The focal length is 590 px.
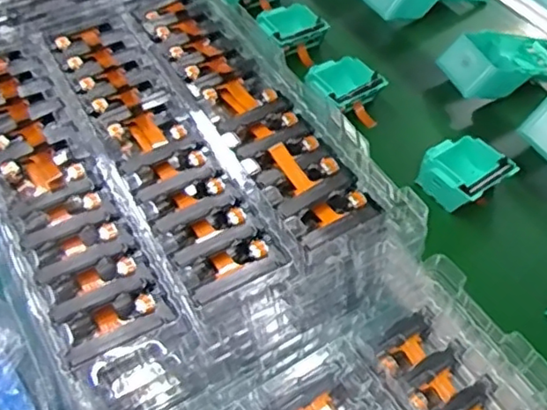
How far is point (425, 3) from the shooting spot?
796mm

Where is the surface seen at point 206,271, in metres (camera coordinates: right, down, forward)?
(-0.045, 0.046, 0.404)

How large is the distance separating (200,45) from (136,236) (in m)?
0.22

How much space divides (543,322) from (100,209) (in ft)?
1.29

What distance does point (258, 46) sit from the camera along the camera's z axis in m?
0.55

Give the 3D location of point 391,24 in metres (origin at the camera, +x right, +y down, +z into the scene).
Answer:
(0.165, -0.252, 0.814)

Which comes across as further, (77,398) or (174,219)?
(174,219)

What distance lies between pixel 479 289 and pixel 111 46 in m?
0.41

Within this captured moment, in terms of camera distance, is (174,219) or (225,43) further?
(225,43)

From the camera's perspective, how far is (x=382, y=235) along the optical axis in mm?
419

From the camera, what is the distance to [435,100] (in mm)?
715

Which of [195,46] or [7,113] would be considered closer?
[7,113]

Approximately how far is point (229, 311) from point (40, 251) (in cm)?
14.1

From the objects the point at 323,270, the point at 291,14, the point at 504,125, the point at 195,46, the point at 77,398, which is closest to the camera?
the point at 77,398

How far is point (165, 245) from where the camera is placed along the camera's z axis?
1.364ft

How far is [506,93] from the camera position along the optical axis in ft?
2.29

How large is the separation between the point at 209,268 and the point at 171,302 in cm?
3.6

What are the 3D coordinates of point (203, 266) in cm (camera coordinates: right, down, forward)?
(-4.7, 4.2, 40.8)

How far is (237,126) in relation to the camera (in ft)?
1.58

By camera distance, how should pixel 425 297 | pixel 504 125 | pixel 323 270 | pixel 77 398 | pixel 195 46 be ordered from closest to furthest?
pixel 77 398, pixel 323 270, pixel 425 297, pixel 195 46, pixel 504 125

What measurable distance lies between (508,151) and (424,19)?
25.7 cm

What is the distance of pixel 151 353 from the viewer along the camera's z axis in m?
0.37

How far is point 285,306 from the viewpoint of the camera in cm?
40.1
